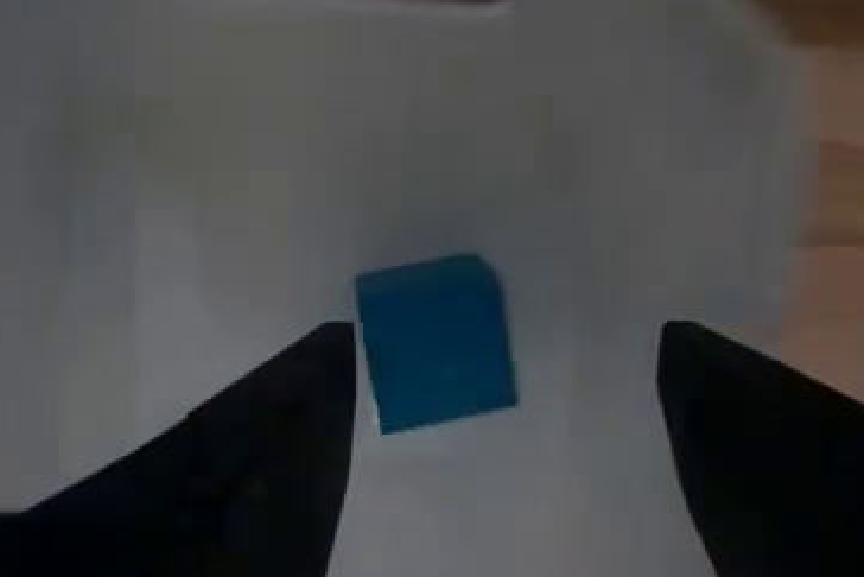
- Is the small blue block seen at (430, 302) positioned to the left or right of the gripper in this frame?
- Left.
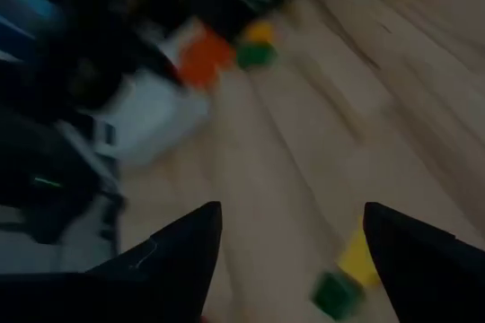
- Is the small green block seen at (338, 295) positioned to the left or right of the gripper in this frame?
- Right.
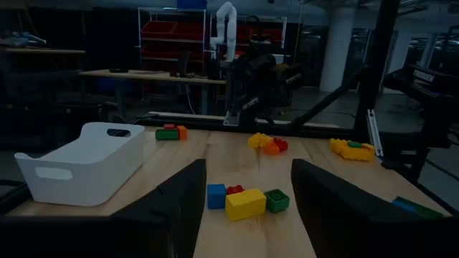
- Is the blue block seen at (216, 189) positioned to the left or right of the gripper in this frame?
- Left.
